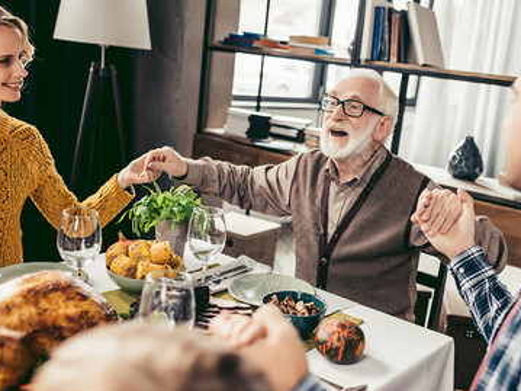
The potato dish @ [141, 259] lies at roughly 2.16 m from the camera.
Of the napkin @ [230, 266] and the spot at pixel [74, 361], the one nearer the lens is the spot at pixel [74, 361].
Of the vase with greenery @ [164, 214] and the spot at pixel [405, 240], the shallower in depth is the vase with greenery @ [164, 214].
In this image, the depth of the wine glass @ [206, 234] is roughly 2.14 m.
